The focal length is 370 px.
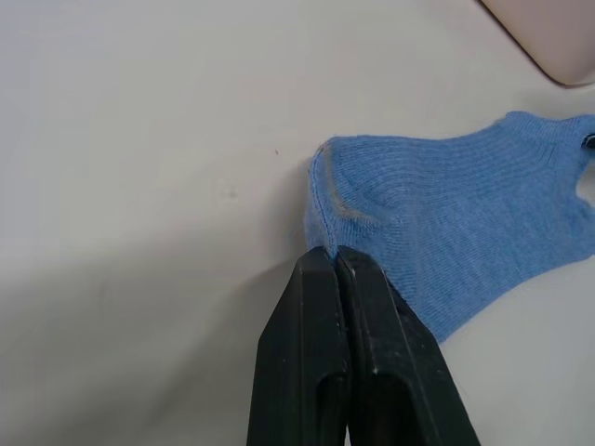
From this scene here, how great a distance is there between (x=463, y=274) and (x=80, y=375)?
0.407ft

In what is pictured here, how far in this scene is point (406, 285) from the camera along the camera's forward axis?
0.118m

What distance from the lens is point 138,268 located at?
100 mm

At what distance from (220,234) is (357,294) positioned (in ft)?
0.180

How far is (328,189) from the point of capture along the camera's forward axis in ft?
0.381

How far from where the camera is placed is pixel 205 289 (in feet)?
0.338

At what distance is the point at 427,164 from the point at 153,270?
0.358 ft

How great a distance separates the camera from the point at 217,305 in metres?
0.102

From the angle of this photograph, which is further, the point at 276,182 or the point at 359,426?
the point at 276,182

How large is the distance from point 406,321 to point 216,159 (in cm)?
8.5

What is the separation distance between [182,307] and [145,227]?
2.6cm

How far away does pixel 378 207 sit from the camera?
0.122 meters

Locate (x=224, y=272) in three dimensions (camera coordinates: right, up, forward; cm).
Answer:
(-2.0, -1.5, 10.7)

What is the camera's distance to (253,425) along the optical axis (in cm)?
5.4

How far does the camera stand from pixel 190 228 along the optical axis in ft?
0.361

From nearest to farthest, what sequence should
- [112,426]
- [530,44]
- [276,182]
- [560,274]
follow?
1. [112,426]
2. [276,182]
3. [560,274]
4. [530,44]

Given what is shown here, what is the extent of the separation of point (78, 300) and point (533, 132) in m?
0.219

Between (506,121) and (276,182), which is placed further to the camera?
(506,121)

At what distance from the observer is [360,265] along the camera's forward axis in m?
0.080

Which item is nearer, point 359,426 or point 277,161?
point 359,426

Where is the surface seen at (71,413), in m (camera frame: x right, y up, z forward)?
(-0.048, -0.042, 0.079)

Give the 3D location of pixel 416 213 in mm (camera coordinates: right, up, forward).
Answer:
(43, 2, 133)

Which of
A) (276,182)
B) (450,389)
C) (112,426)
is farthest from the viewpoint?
(276,182)
